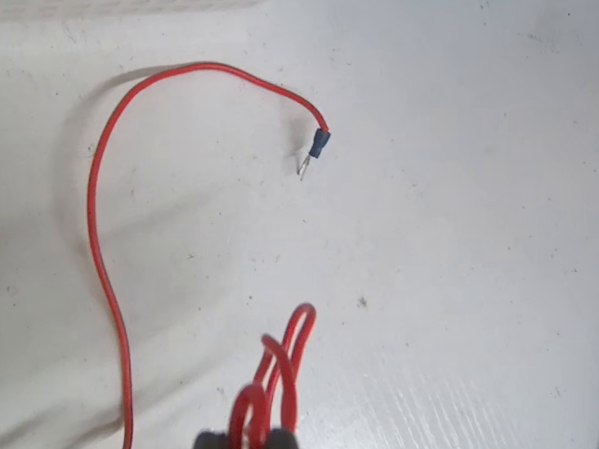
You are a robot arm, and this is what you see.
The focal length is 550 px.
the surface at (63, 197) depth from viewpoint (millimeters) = 192
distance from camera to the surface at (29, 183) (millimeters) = 187
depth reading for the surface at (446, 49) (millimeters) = 301
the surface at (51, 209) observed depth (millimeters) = 190
